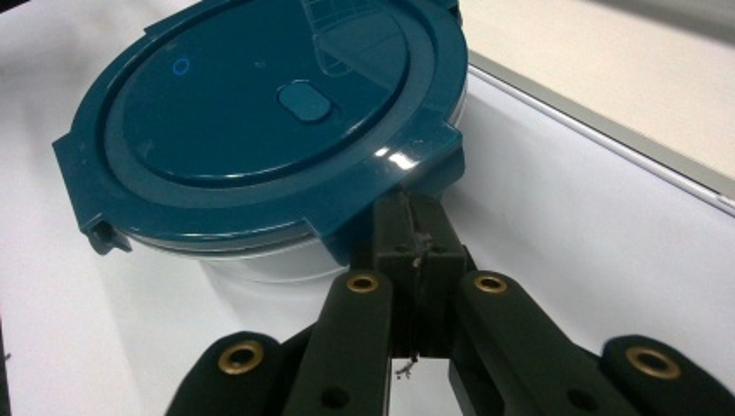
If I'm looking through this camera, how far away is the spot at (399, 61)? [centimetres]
Its depth is about 12.4 cm.
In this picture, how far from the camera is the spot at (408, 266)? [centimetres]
7.4 cm from the camera.
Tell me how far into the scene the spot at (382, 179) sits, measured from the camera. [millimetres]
Maybe 93 mm.
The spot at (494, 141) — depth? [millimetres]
192 mm, roughly.
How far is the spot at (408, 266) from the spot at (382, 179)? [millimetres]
My estimate is 26 mm.
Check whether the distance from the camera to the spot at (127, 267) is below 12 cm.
No.
